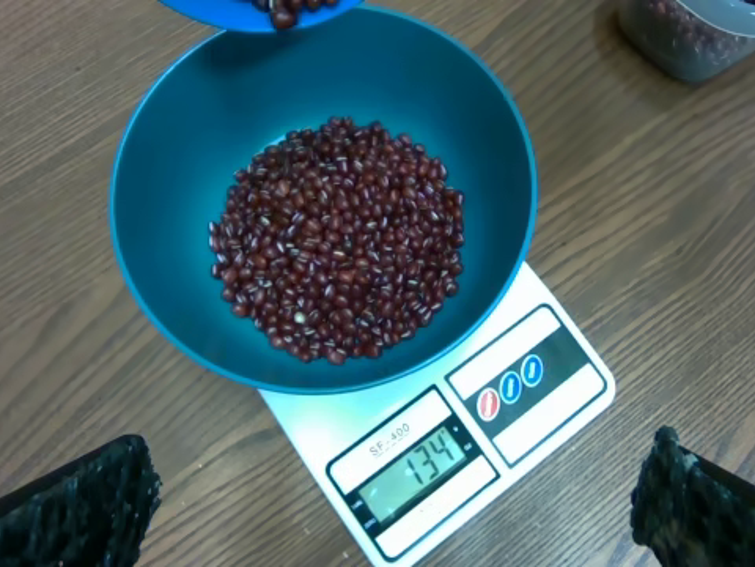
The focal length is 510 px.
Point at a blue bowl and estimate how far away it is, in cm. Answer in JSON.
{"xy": [254, 87], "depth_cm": 24.5}
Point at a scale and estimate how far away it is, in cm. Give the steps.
Position in the image: (414, 446)
Edges: (320, 488), (574, 325)
Size in pixels = sqrt((574 - 320)^2 + (488 - 325)^2) = 302 px
Physical size ≈ 15.4 cm
Depth = focal length * physical size / size in pixels = 510 * 15.4 / 302 = 26.0 cm
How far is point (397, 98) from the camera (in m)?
0.260
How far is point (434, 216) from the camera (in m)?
0.250
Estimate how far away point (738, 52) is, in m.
0.291
